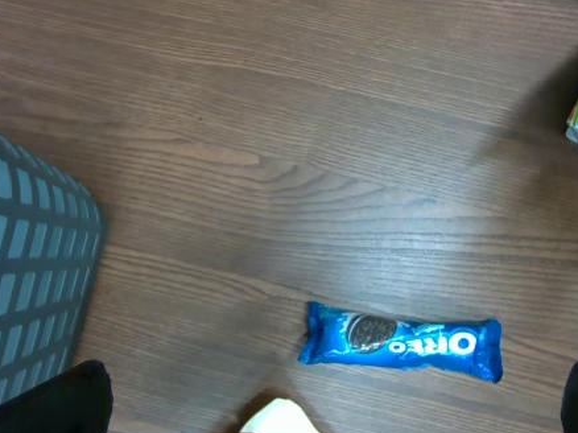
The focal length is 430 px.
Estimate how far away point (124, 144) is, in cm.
43.4
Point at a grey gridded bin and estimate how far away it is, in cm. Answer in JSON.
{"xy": [4, 221], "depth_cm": 23.9}
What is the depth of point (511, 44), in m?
0.46
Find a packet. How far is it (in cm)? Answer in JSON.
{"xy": [353, 338], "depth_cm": 39.5}
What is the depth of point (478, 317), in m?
0.44
